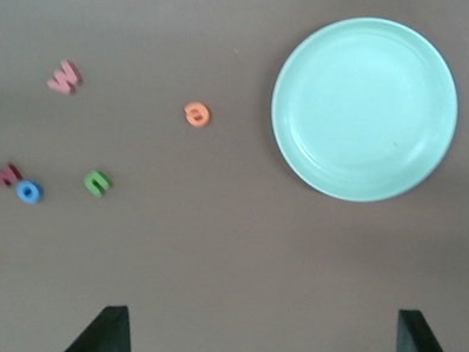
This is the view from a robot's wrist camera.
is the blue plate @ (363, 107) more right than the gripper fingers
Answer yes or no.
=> yes
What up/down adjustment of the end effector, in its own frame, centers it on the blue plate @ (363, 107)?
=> Move 2.8in up.
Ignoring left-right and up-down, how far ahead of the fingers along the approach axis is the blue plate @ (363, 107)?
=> 14.0in ahead.
